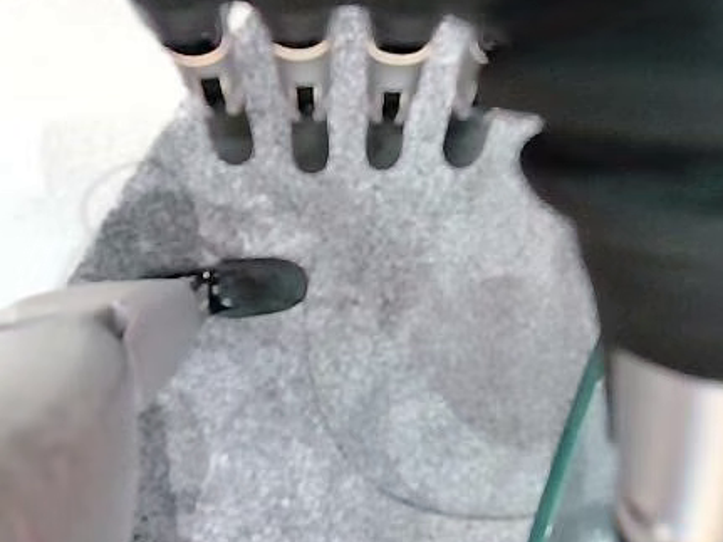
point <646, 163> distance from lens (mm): 62
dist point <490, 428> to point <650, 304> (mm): 667
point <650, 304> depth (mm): 77
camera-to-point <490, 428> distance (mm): 698
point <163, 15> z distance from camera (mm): 86
